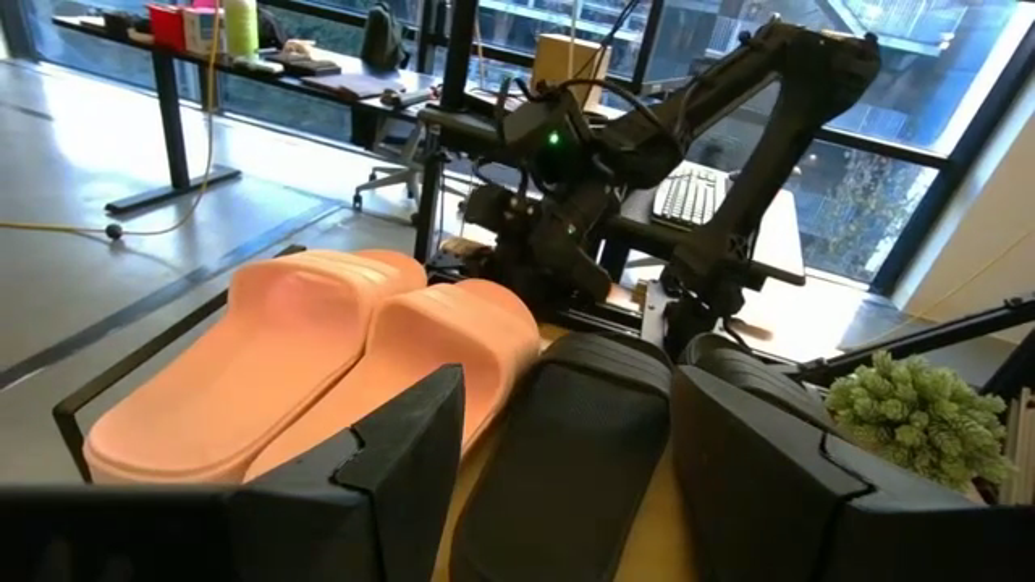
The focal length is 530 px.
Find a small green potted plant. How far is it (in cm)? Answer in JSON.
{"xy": [908, 409], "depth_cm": 51.0}
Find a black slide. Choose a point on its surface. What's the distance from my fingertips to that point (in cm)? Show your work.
Where the fingertips would meet: at (571, 388), depth ≈ 11.0 cm
Black slide: at (547, 516), depth ≈ 24.8 cm
Forward = object depth - fingertip depth = 24.8 - 11.0 = 13.8 cm
Right of the fingertips ≈ 0.2 cm
Down from the fingertips ≈ 8.5 cm
Total distance = √(forward² + right² + down²) = √(13.8² + 0.2² + 8.5²) = 16.2 cm
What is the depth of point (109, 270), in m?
2.08
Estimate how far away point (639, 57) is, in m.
0.79
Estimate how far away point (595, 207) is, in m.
0.50
